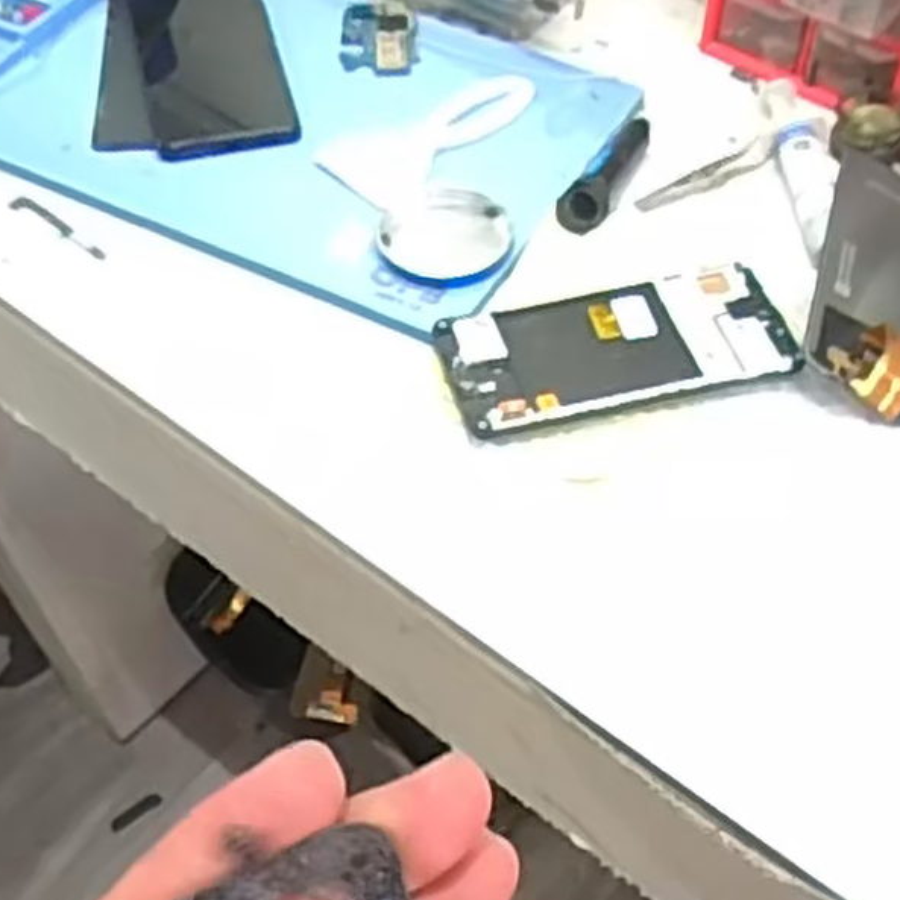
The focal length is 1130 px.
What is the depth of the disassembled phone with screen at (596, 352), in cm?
50.5
